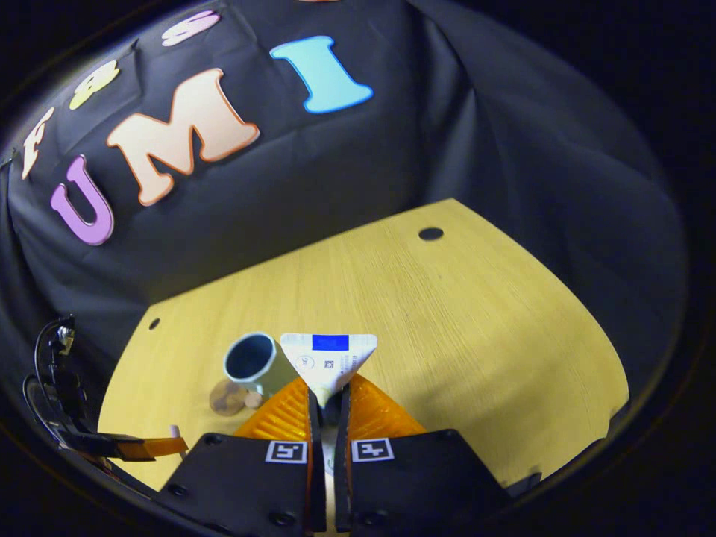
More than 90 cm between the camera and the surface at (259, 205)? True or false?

False

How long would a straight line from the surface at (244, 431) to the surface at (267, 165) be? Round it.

55 cm

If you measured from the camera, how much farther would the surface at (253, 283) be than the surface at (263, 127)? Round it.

14 cm

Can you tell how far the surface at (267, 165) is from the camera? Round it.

47 cm

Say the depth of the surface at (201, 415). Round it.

26 cm

